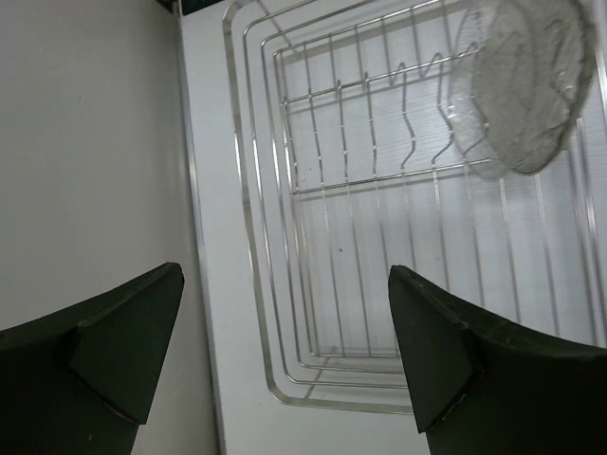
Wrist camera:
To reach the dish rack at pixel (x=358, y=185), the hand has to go right.
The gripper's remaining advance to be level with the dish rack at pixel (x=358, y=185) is 9.2in.
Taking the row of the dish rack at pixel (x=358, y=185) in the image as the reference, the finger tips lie below it.
